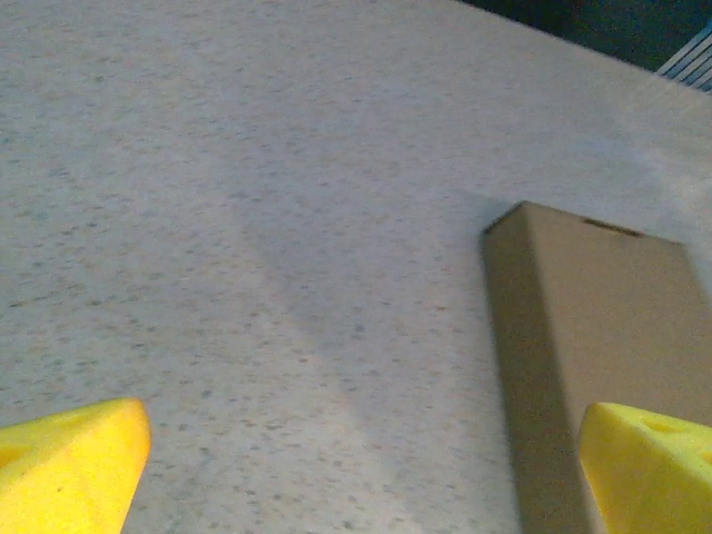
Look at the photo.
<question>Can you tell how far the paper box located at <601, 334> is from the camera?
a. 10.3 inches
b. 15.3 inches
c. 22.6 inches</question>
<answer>a</answer>
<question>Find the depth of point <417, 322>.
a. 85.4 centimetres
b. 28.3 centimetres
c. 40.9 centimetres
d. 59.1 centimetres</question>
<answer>b</answer>
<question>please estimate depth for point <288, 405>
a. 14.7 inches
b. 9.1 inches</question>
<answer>b</answer>
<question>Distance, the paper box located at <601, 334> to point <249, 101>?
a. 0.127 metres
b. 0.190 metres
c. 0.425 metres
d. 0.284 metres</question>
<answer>d</answer>
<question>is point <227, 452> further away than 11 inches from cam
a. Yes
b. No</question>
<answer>b</answer>
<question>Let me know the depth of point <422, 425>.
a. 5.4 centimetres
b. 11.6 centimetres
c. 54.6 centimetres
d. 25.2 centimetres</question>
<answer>d</answer>
